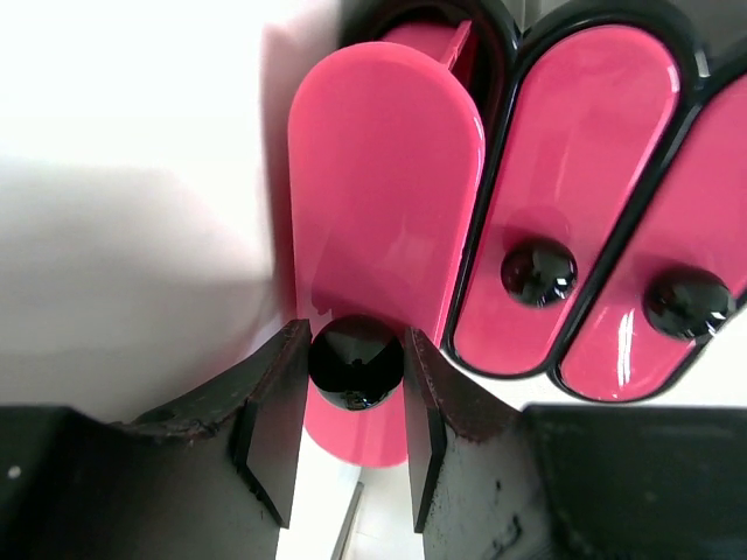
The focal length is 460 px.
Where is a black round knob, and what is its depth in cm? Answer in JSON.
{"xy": [356, 356], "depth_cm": 13.8}
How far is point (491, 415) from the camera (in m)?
0.076
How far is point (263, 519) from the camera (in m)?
0.089
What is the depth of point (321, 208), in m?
0.125
